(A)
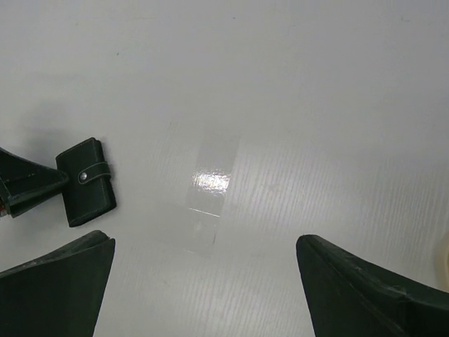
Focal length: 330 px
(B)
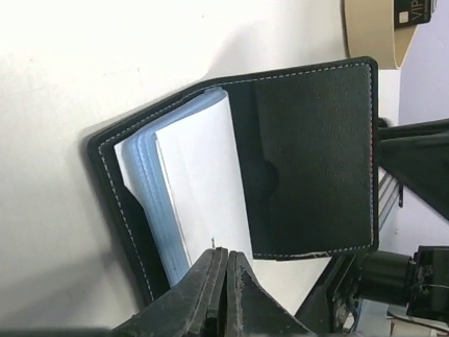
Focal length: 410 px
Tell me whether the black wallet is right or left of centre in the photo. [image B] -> right
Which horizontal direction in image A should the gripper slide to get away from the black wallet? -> right
